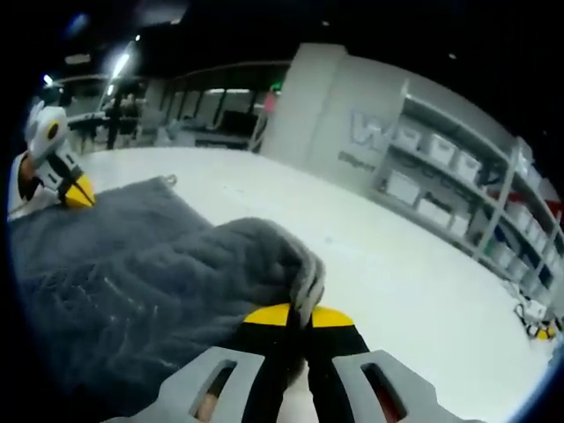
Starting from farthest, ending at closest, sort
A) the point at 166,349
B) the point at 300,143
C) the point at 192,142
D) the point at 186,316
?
the point at 300,143, the point at 192,142, the point at 186,316, the point at 166,349

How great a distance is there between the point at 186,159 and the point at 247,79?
389.0 centimetres

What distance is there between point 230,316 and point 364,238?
0.305m

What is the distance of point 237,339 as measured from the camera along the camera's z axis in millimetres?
65

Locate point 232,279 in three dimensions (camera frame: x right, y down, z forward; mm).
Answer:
(-48, 48, 134)

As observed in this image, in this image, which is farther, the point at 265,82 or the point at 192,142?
the point at 265,82

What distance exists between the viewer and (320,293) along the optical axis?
0.107m

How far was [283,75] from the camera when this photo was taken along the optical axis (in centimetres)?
281.4

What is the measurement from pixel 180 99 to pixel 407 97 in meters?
5.480

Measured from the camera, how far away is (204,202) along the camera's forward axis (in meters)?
0.277

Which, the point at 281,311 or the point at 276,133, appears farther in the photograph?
the point at 276,133

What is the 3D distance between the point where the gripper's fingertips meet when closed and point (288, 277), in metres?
0.021

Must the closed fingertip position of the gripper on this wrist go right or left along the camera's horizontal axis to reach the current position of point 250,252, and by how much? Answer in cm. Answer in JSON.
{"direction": "left", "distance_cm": 4.7}

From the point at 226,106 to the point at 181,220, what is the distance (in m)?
4.353

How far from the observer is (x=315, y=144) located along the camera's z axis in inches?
97.67

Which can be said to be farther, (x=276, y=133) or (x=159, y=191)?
(x=276, y=133)

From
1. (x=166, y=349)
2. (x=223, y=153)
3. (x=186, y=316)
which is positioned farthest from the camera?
(x=223, y=153)

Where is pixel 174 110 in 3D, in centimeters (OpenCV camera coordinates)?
(-346.4, -312.5, 393.2)

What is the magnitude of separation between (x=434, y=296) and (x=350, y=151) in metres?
2.419

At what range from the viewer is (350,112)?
7.146 ft

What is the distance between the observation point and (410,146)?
1537 mm

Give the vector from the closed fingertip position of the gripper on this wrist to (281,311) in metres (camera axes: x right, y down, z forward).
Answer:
(-0.018, -0.005, -0.036)

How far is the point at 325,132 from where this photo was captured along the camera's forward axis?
93.62 inches

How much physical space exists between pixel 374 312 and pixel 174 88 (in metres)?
6.456

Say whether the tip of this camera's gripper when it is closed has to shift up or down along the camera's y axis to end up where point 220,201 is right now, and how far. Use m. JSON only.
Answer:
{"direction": "up", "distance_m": 0.083}

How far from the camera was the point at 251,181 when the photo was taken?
1.538 feet

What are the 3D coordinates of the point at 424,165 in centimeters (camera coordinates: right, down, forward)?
(167.9, -67.8, 190.4)
